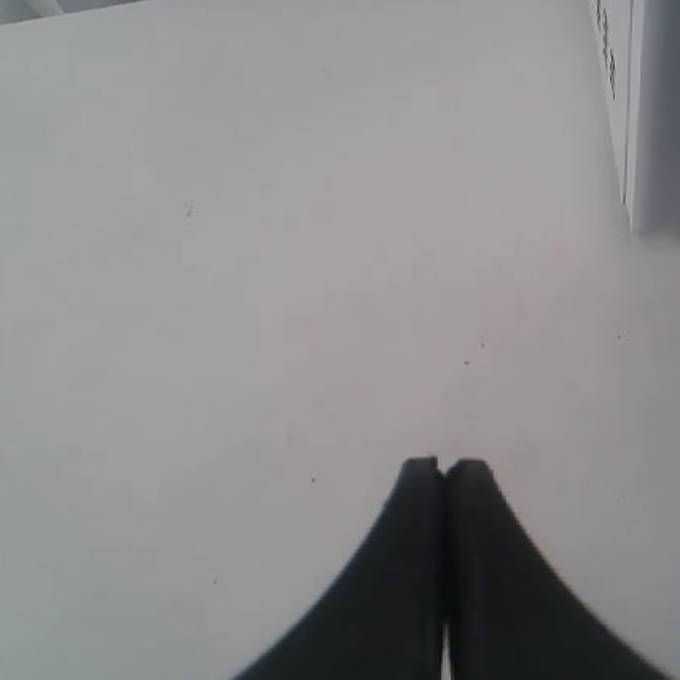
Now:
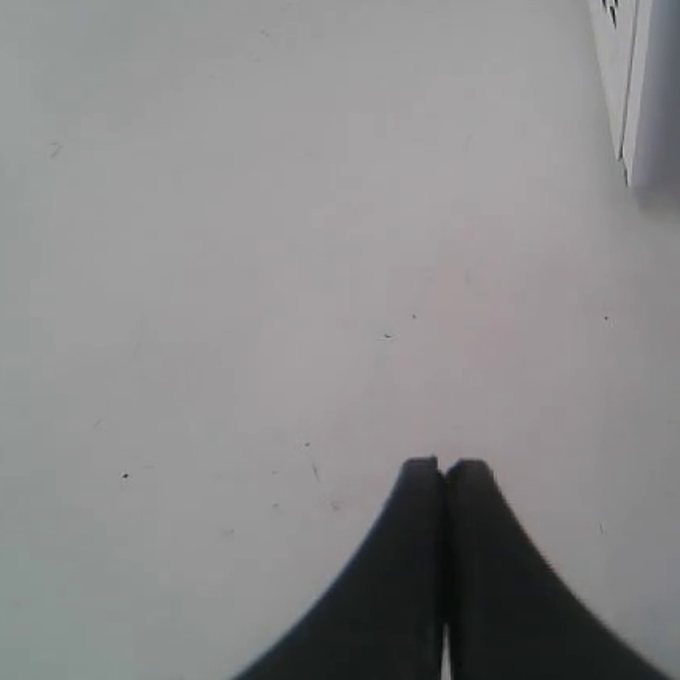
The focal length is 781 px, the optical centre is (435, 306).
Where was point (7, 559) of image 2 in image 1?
[258, 538]
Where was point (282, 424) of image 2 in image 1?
[408, 435]
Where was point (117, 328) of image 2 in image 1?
[281, 368]
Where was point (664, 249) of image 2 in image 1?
[660, 274]
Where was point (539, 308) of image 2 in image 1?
[571, 331]
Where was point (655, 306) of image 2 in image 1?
[654, 325]
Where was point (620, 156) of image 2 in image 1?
[623, 201]
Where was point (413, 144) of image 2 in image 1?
[464, 183]
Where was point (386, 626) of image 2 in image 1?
on the gripper
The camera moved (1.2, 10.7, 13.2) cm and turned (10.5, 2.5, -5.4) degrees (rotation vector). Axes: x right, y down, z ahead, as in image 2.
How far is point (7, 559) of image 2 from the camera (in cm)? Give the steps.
Match in image 1: (258, 538)
Lens distortion: small
Corrected for the turn = (258, 538) rotated by (-10.5, -2.5, 5.4) degrees = (177, 687)
Parallax in x = 177 - 7 = 170 px
Pixels from centre = 177 - 435 = -258 px
Depth = (focal length * move right - pixels from centre * move ahead) / parallax = (781 * 1.2 - (-258) * 13.2) / 170 = (937.2 - (-3405.6)) / 170 = 4342.8 / 170 = 25.5 cm
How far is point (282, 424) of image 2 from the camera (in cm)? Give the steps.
Match in image 1: (408, 435)
Lens distortion: small
Corrected for the turn = (408, 435) rotated by (-10.5, -2.5, 5.4) degrees = (352, 584)
Parallax in y = 584 - 424 = 160 px
Pixels from centre = 584 - 306 = 278 px
Depth = (focal length * move down - pixels from centre * move ahead) / parallax = (781 * 10.7 - 278 * 13.2) / 160 = (8356.7 - 3669.6) / 160 = 4687.1 / 160 = 29.3 cm
